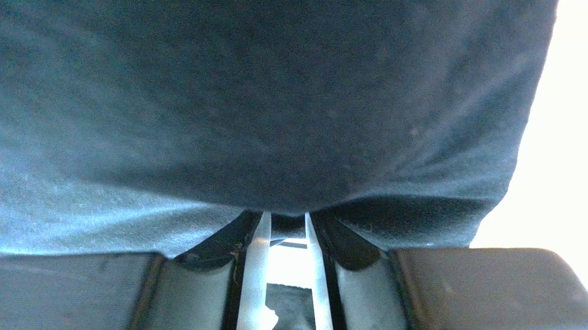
Prompt: Can you tell how far the spot at [151, 78] is from the camera? A rough figure will do. Spell it out.
Response: Eighty-one millimetres.

Prompt: For this image, determine the depth of the spot at [409, 182]. A rough figure will do. Spell it out.
Response: One hundred sixteen millimetres.

Prompt: Are the camera and the spot at [476, 182] less than 70 millimetres apart? Return a boolean.
Response: False

Prompt: Camera-to-spot at [202, 160] range? A rough figure will do. Spell it out.
Response: One hundred five millimetres.

Prompt: Give the depth of the spot at [104, 25] relative to the camera. A rough figure will do. Spell it out.
Response: Seventy millimetres.

Prompt: Camera-to-spot at [431, 32] range? A rough figure will do. Spell it out.
Response: Seventy-four millimetres.

Prompt: How far away does the spot at [466, 112] sit from the point where this was shot? A rough figure will do. Spell it out.
Response: Ninety-five millimetres.

